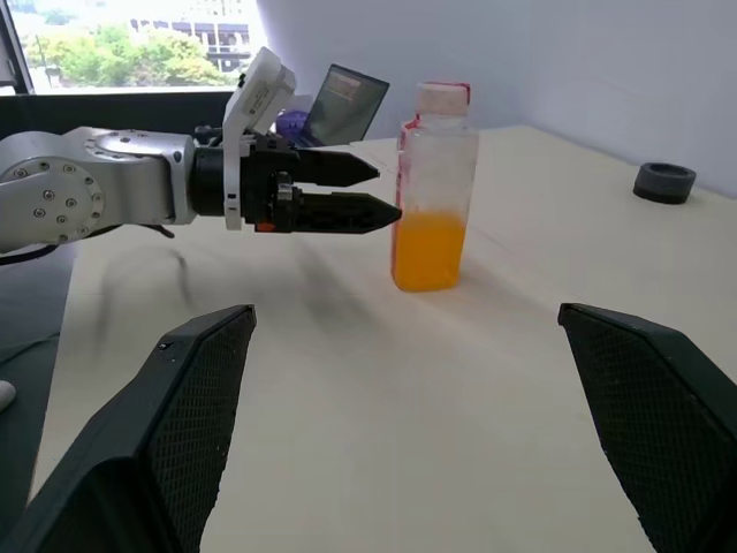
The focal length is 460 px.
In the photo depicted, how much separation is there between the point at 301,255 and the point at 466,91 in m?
0.202

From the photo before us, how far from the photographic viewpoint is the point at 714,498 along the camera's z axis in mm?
61

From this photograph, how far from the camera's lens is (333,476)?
233 millimetres

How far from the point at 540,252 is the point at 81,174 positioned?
0.382m

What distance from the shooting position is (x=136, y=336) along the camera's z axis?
1.050 feet

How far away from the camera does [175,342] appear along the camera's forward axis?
7.6 centimetres

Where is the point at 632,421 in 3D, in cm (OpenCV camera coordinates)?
(4.6, 2.5, 7.7)

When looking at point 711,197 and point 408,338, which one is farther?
point 711,197

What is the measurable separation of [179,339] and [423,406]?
21.9 centimetres

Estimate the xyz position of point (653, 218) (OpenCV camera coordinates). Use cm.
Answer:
(33.2, -6.9, 52.4)

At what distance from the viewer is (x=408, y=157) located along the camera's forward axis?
1.063ft

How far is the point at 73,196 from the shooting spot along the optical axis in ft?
0.882

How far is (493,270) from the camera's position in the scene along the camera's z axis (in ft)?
1.350

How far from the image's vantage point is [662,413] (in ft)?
0.231

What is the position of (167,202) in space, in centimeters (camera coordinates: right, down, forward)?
(-13.2, -5.0, 30.0)

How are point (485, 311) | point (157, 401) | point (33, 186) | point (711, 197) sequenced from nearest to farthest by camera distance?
point (157, 401)
point (33, 186)
point (485, 311)
point (711, 197)

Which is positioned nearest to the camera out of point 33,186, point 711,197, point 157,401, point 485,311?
point 157,401

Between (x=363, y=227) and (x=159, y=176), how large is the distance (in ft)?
0.449

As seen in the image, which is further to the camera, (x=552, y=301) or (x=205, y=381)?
(x=552, y=301)

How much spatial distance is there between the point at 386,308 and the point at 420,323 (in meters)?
0.031

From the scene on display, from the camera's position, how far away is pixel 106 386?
0.923ft

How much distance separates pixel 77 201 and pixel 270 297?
14.9 cm

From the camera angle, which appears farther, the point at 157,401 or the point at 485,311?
the point at 485,311
